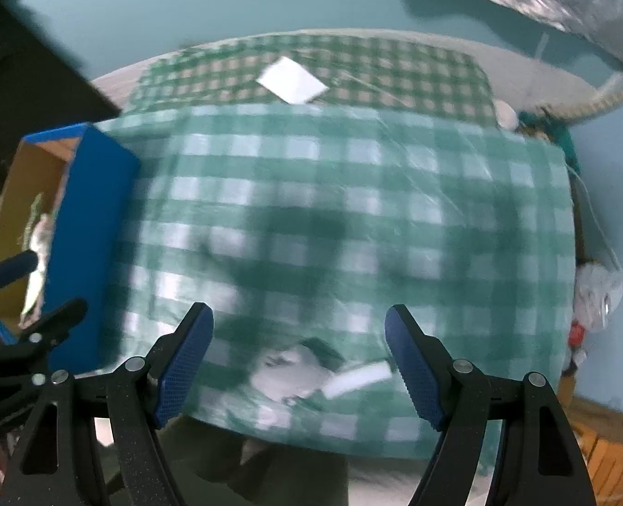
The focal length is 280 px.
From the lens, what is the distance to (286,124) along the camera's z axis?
308 mm

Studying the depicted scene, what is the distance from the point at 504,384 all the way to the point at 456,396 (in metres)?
0.021

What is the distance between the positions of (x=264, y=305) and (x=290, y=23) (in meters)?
0.797

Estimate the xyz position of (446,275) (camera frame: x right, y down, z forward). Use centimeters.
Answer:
(13.8, 2.4, 26.6)

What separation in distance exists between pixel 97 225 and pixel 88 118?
1011mm

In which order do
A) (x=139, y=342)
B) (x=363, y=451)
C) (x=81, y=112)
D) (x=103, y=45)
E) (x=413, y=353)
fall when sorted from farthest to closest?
(x=81, y=112) → (x=103, y=45) → (x=139, y=342) → (x=363, y=451) → (x=413, y=353)

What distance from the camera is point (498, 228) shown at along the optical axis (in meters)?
0.265

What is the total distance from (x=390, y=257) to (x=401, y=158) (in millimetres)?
110

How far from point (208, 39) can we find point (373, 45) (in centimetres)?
52.0

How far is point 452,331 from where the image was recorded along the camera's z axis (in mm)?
257

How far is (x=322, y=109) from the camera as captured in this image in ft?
1.005

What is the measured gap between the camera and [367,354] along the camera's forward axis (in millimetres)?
264

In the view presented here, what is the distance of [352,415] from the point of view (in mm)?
255

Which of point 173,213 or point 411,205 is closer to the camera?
point 411,205

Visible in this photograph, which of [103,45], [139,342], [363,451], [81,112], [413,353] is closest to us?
[413,353]

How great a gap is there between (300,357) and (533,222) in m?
0.301

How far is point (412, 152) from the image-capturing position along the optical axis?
0.946 feet

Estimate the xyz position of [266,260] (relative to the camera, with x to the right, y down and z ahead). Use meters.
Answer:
(-0.046, 0.008, 0.288)

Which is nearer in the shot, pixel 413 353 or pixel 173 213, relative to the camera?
pixel 413 353

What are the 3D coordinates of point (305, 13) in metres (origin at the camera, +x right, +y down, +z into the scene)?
(-0.008, -0.668, 0.584)

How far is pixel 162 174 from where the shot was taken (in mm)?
317

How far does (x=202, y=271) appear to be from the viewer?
29.3 cm

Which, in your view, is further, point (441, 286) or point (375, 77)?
point (375, 77)
